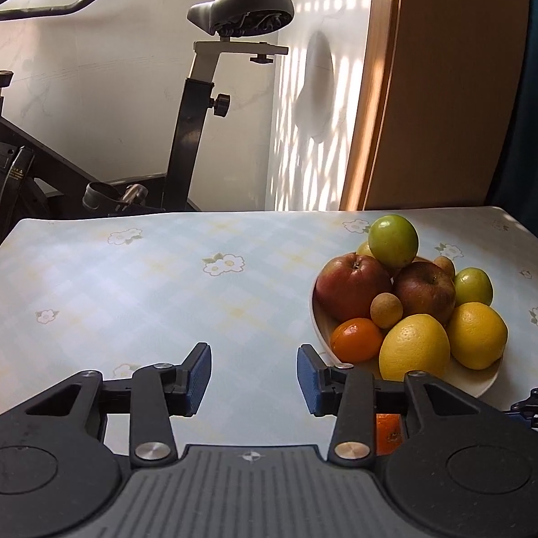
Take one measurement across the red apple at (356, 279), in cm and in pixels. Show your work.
Real span ≈ 6.2 cm
Opposite edges: (328, 313), (374, 258)
Span in pixels = √((374 − 328)² + (313 − 258)²) = 72 px
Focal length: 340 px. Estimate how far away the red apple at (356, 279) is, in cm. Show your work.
Depth = focal length × real span ÷ span in pixels = 340 × 6.2 ÷ 72 = 29.3 cm
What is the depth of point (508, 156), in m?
0.509
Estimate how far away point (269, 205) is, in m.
1.120
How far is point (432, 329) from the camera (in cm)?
21.9
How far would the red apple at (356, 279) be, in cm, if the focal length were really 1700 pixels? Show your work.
Depth = focal length × real span ÷ span in pixels = 1700 × 6.2 ÷ 72 = 146.4 cm
